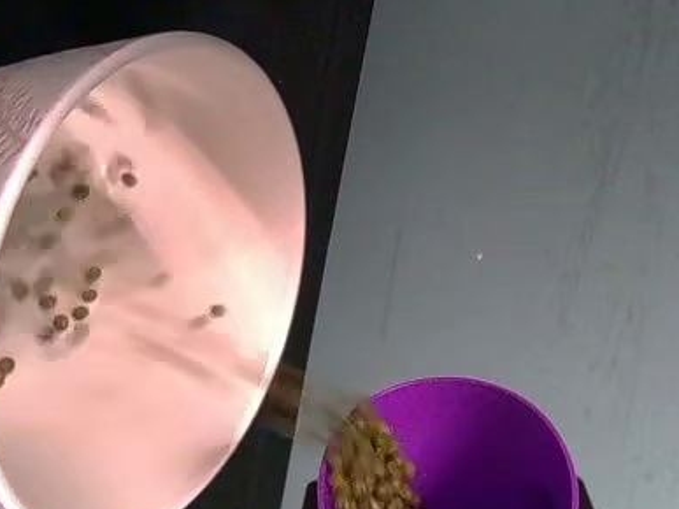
pixel of the cup: 485,495
